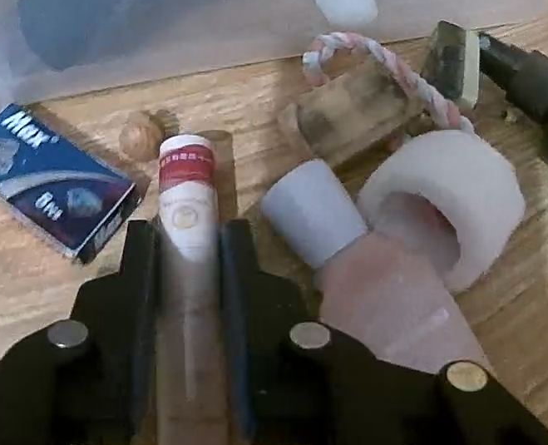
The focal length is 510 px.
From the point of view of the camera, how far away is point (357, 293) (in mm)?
120

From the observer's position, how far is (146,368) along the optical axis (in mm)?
84

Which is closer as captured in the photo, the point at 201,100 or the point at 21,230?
the point at 21,230

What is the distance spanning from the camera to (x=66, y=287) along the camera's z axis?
0.124 metres

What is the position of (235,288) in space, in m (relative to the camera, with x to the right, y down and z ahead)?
(-0.007, 0.013, 0.100)

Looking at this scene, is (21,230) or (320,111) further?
(320,111)

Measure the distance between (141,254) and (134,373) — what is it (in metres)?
0.033

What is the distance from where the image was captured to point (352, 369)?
8.0 centimetres

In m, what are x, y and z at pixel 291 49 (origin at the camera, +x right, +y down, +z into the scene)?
(0.007, -0.058, 0.167)

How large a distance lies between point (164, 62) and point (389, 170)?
0.077 m

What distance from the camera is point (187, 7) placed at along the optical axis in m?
0.130

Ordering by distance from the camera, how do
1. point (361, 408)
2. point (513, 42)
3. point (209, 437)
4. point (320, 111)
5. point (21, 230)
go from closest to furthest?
point (361, 408), point (209, 437), point (21, 230), point (320, 111), point (513, 42)

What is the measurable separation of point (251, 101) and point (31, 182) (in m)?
0.074

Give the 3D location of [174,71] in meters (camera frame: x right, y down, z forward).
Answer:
(-0.031, -0.048, 0.154)

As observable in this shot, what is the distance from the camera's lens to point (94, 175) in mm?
131

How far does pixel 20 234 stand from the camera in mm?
127

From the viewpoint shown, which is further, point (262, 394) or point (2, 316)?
point (2, 316)

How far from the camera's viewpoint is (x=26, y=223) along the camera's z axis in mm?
122

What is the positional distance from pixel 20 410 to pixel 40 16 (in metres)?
0.095

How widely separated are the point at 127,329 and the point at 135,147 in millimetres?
70

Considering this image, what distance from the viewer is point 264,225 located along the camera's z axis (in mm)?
143

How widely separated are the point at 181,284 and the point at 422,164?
62 millimetres

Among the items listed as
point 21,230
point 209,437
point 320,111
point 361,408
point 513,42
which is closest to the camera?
point 361,408
